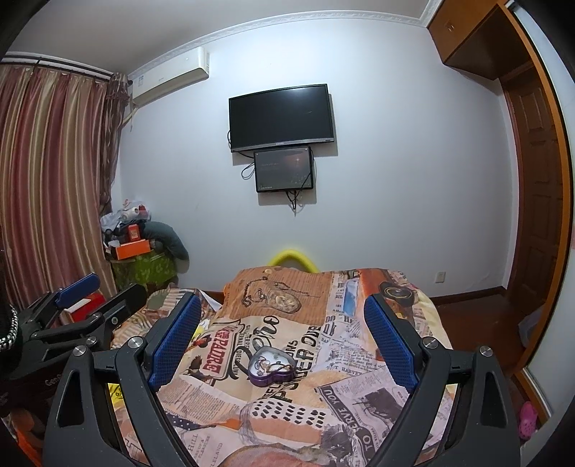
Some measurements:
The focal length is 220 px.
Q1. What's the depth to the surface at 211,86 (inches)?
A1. The surface at 211,86 sits about 57.4 inches away.

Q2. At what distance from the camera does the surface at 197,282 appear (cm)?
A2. I'd estimate 185.8 centimetres.

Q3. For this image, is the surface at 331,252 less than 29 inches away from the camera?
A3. no

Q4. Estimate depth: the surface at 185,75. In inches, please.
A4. Maybe 53.9 inches.

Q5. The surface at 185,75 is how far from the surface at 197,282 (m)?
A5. About 1.817 metres apart.

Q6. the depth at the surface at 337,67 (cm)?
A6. Close to 124.4 centimetres.

